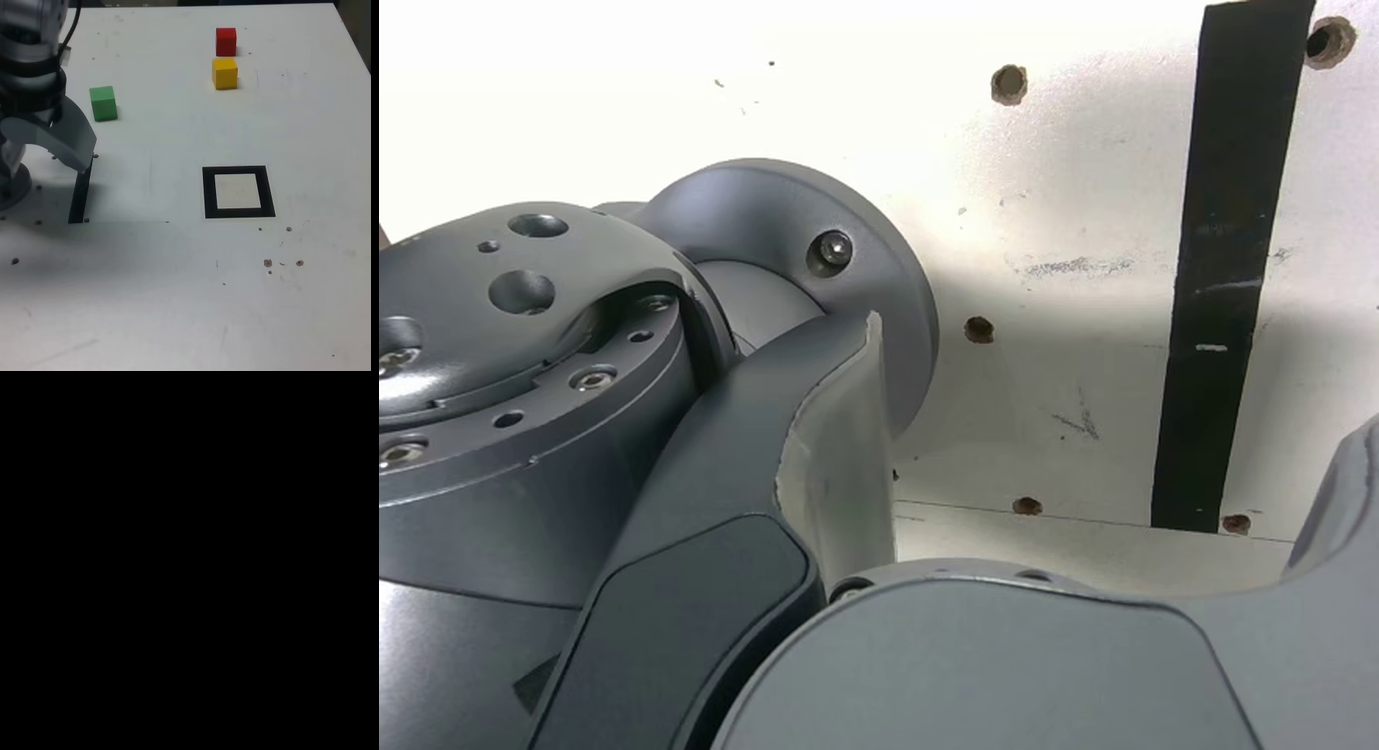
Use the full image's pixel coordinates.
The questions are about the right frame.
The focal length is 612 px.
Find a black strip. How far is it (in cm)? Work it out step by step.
Position in the image: (1222, 264)
Edges: (1179, 254), (1265, 268)
Apparent span = sqrt((1265 - 1179)^2 + (268 - 254)^2) = 87 px
Physical span ≈ 2.0 cm
Depth = focal length * physical span / apparent span = 612 * 2.0 / 87 = 14.1 cm
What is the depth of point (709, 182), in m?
0.169
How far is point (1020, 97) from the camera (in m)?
0.145
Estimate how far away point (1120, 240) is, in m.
0.156
